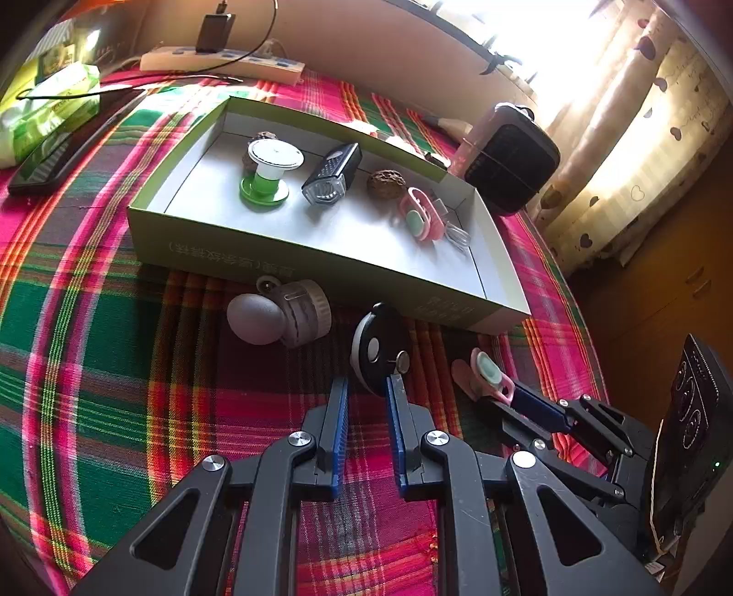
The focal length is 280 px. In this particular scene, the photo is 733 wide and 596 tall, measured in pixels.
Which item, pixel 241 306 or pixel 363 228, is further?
pixel 363 228

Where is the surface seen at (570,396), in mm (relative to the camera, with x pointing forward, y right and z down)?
(229, 213, 88)

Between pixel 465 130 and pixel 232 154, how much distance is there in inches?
17.24

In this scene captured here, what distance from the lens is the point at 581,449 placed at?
19.7 centimetres

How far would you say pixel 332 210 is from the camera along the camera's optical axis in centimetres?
18.4

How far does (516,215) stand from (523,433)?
388 millimetres

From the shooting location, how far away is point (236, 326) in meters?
0.10

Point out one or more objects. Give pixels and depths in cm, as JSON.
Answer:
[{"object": "black bike light", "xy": [330, 176], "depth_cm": 15.9}, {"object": "walnut", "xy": [386, 184], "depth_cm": 20.0}, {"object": "green-and-white spool", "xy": [270, 174], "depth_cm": 14.2}, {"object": "grey caster-like knob", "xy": [279, 316], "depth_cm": 10.5}, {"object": "black round gadget", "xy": [380, 348], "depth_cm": 12.1}, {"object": "shallow box", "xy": [151, 215], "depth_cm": 8.4}]

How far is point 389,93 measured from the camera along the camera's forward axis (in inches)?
17.45

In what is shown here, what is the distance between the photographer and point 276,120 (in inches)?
6.87

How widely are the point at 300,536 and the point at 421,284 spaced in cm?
12.9

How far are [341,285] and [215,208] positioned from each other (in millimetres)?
91

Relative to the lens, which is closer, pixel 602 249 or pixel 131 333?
pixel 131 333

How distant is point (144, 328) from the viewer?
97 mm

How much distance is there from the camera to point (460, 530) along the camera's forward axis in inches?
1.67

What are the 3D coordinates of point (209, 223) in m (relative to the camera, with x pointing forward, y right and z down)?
(0.094, -0.061, -0.034)

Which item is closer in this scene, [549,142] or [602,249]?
[549,142]

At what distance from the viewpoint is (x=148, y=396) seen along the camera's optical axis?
8.6 centimetres
